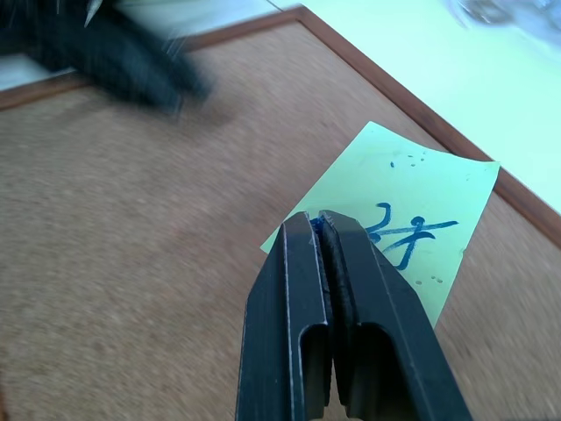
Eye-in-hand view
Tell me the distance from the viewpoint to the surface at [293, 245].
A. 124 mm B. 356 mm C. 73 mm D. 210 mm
C

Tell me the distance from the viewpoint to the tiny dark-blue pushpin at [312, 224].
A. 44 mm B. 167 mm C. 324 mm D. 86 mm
D

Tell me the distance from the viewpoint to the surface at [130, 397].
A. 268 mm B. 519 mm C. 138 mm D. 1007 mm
C

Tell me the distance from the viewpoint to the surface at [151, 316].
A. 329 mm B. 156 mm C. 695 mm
B

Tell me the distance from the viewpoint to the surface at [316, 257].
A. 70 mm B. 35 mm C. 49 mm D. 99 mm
A

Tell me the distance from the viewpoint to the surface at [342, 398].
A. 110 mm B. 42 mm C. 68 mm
C

